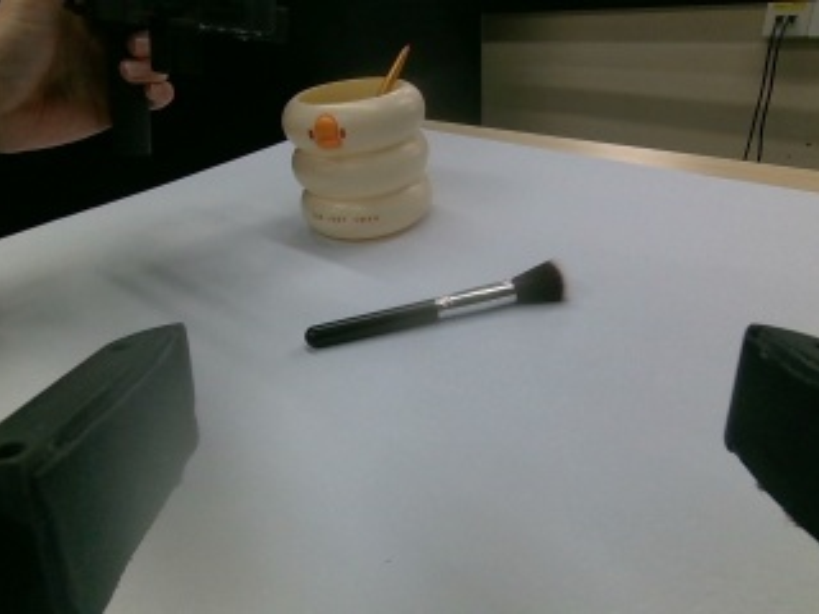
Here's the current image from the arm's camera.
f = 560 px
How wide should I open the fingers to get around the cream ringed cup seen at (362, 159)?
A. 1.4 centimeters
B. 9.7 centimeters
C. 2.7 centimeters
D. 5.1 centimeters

B

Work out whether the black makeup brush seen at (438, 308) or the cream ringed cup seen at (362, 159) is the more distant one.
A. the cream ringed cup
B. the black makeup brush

A

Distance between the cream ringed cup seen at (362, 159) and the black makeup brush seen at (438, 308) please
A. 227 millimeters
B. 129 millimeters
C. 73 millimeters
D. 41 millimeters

B

